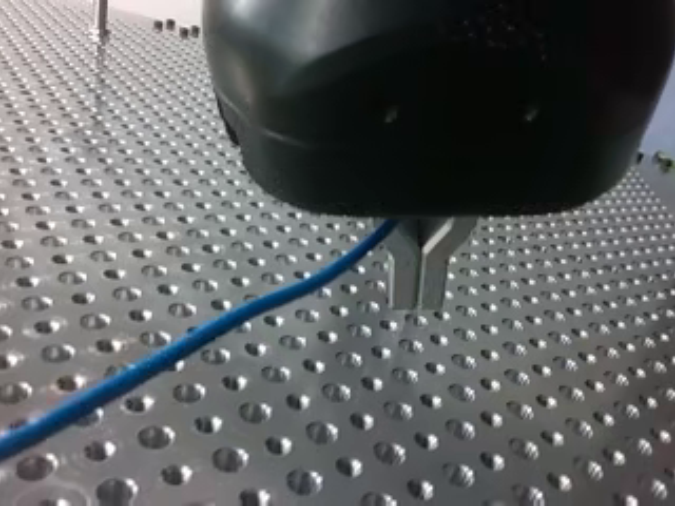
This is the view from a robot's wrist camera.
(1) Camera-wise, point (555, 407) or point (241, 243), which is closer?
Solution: Point (555, 407) is in front.
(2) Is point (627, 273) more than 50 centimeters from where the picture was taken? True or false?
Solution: False
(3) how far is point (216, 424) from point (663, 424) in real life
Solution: ~15.6 centimeters
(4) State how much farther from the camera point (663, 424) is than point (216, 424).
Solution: By about 4.3 centimeters.
